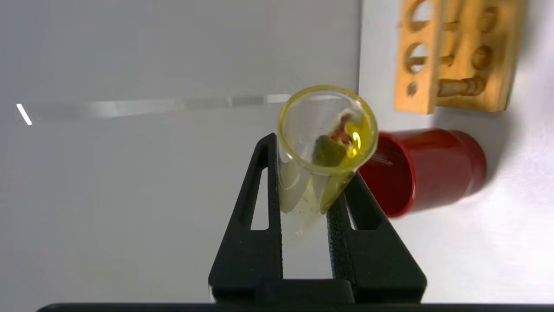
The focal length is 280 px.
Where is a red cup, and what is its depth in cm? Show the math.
Location: (424, 171)
Opposite edges: (413, 130), (433, 206)
Size in the image = √((433 − 413)² + (206 − 130)²) = 79 px
Physical size ≈ 7.0 cm
Distance from the camera = focal length × physical size ÷ size in the image = 280 × 7.0 ÷ 79 = 24.8 cm
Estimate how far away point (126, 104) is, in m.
0.358
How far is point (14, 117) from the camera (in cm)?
33.0
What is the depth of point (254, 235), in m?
0.081
